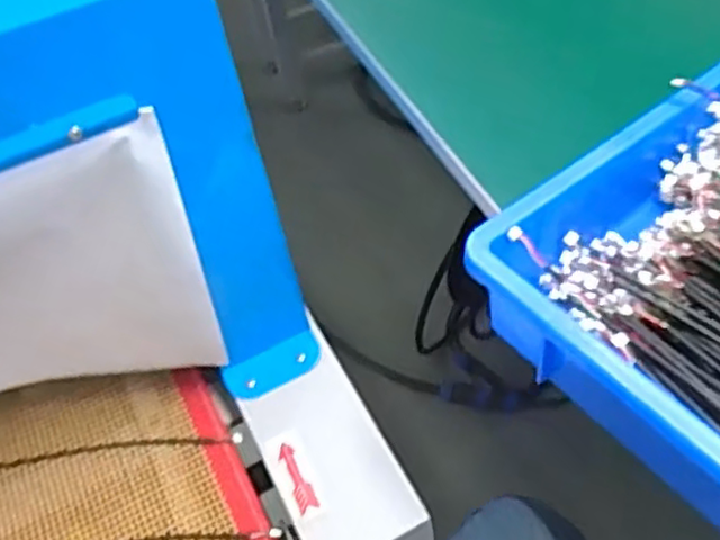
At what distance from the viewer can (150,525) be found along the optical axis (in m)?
0.574

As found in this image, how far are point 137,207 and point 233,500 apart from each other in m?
0.226

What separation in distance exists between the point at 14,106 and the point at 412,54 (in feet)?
3.694

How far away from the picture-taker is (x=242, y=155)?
19.49 inches

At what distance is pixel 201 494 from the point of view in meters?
0.582

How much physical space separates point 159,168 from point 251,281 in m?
0.136

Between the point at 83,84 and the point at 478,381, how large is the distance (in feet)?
3.027

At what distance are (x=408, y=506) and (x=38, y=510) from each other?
27.8 cm

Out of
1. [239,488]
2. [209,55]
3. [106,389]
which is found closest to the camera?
[209,55]

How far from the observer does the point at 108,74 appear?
1.346 ft

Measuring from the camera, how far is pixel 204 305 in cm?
56.2

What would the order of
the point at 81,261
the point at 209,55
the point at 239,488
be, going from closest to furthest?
the point at 209,55
the point at 81,261
the point at 239,488

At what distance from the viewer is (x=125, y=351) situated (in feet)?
1.972

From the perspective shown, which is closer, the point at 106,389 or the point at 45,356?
the point at 45,356

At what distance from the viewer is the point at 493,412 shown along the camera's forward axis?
48.13 inches

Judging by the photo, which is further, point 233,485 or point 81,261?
point 233,485

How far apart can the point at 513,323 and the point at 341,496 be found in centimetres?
20.2

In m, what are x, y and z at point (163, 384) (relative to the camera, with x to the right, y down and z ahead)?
(-0.159, 0.092, 0.647)

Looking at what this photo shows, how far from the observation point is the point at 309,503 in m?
0.554

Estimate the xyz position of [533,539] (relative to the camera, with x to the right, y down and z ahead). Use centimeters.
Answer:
(13.2, 20.2, 58.2)

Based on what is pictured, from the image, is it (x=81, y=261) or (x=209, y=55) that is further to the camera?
(x=81, y=261)

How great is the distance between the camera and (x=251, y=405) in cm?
61.1

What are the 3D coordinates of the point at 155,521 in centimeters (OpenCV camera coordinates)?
(-14.6, 18.0, 57.6)
